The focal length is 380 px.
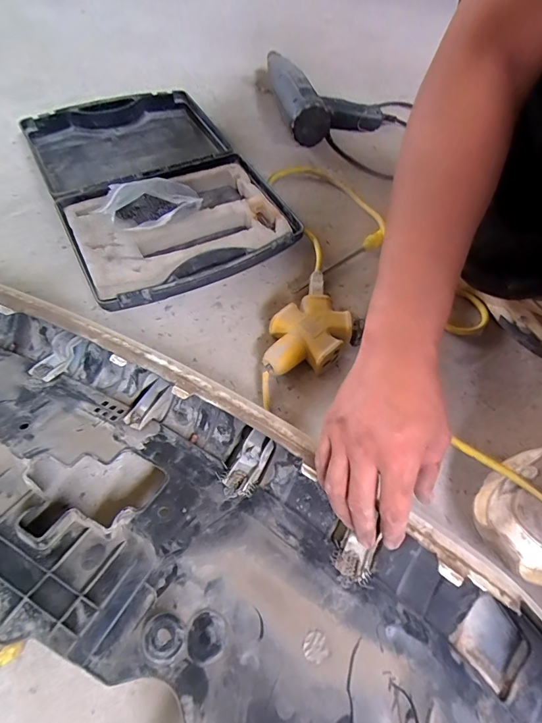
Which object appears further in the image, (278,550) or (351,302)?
(351,302)

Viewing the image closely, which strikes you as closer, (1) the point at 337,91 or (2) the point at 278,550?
(2) the point at 278,550

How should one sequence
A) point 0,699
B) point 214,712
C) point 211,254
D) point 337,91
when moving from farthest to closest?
point 337,91
point 211,254
point 0,699
point 214,712

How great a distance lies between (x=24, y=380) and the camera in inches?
15.60

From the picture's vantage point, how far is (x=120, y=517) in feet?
1.02

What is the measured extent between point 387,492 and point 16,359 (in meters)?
0.40

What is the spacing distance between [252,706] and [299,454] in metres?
0.17

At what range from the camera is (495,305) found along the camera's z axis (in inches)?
18.53

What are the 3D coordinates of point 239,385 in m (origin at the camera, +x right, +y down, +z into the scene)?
(-0.036, 0.027, 0.430)

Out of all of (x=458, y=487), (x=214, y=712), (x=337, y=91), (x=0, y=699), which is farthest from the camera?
(x=337, y=91)

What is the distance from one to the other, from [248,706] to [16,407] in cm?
32.1

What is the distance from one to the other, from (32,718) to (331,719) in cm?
21.6

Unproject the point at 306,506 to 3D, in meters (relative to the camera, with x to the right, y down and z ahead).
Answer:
(0.033, 0.134, 0.349)

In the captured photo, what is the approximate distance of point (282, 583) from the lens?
299mm

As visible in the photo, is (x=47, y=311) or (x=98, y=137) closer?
(x=47, y=311)

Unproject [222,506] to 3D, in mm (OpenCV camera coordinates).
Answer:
(-43, 129, 334)

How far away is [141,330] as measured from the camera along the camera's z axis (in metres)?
0.47

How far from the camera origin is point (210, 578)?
29.1 centimetres

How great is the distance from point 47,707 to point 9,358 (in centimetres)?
31.5

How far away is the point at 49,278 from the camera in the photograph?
50.6 cm

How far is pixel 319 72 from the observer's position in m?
0.65

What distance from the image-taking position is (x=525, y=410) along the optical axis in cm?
42.5

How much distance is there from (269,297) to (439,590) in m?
0.36
